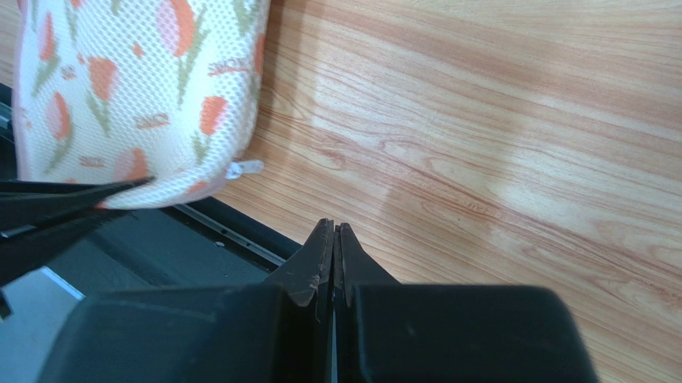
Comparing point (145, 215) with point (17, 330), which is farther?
point (17, 330)

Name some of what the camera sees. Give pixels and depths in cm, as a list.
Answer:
- bag (136, 80): 18.4 cm

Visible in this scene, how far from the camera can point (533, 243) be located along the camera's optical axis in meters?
0.155

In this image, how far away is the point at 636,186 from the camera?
136mm

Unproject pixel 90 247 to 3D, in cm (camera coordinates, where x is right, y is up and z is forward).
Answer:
(-21.0, -4.9, 29.0)

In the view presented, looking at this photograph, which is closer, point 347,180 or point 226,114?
point 226,114

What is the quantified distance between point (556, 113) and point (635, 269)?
0.073 metres

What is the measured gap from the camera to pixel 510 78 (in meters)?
0.148

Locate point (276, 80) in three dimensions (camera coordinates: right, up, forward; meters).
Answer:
(-0.034, 0.063, 0.195)

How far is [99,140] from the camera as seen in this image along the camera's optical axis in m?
0.198

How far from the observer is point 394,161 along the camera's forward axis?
6.89 inches

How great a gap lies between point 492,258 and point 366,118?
3.64 inches

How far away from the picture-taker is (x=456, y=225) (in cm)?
16.8

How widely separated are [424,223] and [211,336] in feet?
0.503

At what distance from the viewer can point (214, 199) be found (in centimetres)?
23.2

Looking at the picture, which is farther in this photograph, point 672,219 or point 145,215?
point 145,215

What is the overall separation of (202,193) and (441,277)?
131 mm

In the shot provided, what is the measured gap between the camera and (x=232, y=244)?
232mm
